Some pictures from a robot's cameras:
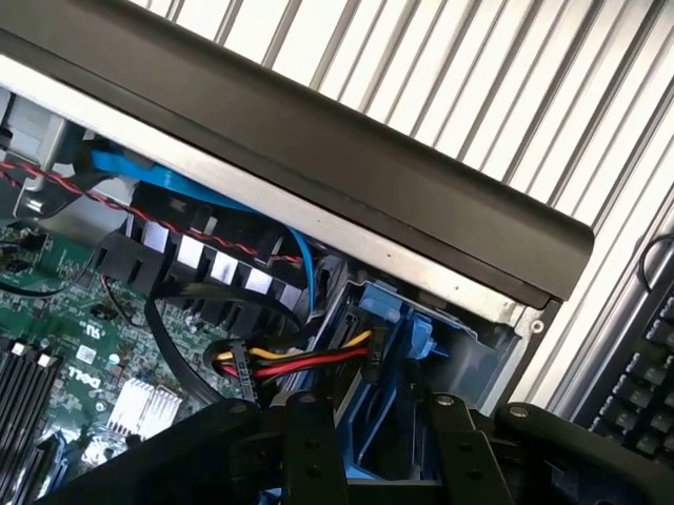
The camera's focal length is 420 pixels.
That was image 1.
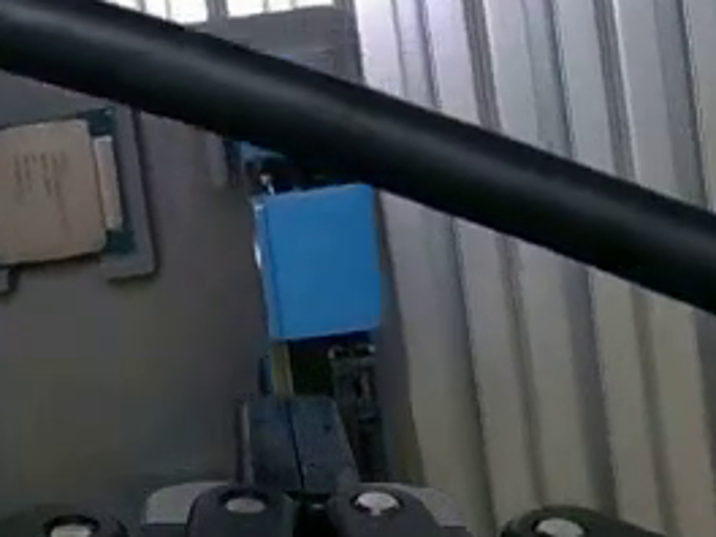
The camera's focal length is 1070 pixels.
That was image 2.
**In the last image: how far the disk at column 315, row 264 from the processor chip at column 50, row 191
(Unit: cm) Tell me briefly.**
It's about 16.1 cm.

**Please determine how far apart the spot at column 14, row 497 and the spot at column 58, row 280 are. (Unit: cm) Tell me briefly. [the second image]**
roughly 7.5 cm

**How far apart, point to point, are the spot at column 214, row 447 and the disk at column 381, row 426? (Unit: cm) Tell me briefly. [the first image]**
approx 12.6 cm

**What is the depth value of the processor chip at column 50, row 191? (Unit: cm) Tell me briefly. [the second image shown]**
That's 31.7 cm.

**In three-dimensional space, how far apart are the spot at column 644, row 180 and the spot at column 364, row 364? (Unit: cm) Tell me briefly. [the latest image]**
About 18.3 cm apart.

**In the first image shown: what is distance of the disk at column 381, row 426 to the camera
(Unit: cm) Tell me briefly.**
The disk at column 381, row 426 sits about 19.8 cm away.

